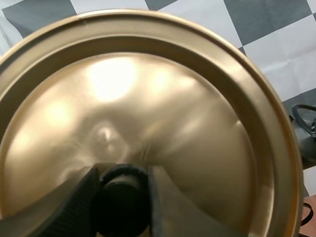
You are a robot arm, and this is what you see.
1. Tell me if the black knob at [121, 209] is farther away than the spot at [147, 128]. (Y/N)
N
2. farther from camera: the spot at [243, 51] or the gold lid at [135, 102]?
spot at [243, 51]
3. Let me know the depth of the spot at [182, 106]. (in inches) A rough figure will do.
6
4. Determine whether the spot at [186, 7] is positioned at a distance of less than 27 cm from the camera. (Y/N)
N
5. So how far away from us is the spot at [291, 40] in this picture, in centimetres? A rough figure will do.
59
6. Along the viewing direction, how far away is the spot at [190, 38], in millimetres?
145
